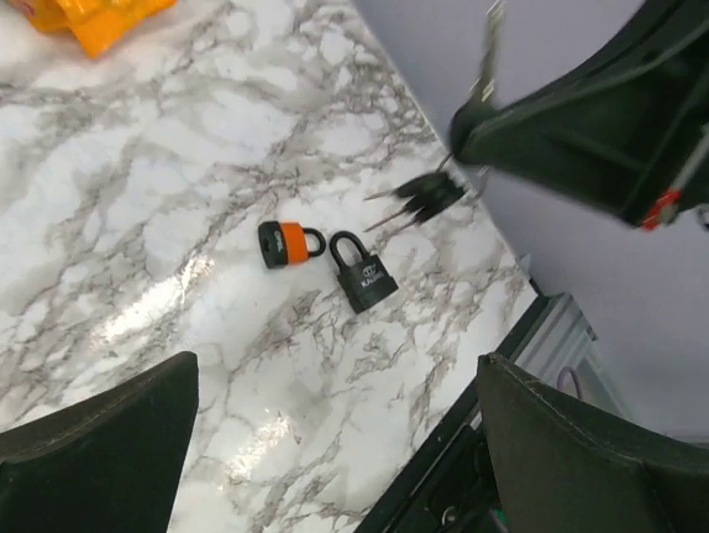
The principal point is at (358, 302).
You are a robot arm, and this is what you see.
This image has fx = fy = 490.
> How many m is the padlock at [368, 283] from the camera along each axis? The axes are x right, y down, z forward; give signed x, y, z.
(0.010, -0.020, 0.520)
